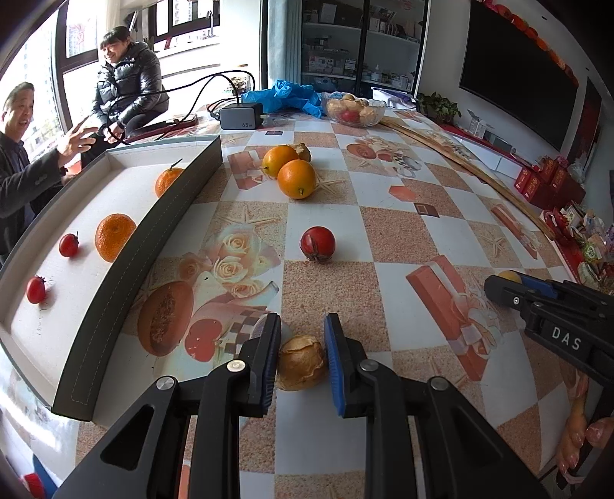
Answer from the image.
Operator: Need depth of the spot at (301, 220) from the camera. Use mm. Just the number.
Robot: 188
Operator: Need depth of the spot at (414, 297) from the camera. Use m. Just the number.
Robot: 0.145
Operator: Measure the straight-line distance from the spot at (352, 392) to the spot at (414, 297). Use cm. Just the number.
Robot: 10.1
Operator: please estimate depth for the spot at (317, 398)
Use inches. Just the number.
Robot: 4.1
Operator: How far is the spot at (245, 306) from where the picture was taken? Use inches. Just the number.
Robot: 5.4
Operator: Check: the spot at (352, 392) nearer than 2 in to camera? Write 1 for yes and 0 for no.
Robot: 0
